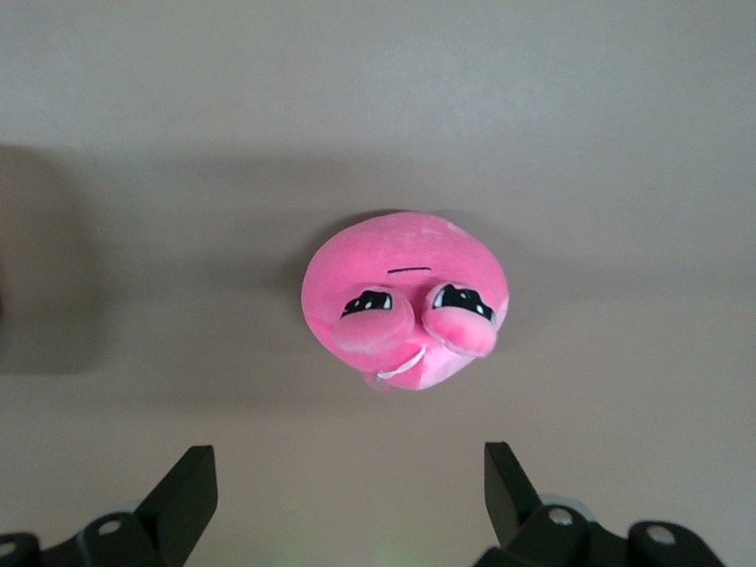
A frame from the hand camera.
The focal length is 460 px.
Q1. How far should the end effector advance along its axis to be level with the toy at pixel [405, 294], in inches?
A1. About 7.2 inches

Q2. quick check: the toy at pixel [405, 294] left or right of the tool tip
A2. Right

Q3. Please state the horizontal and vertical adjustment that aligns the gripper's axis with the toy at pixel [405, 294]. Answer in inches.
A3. Right by 1.2 inches, then up by 1.3 inches

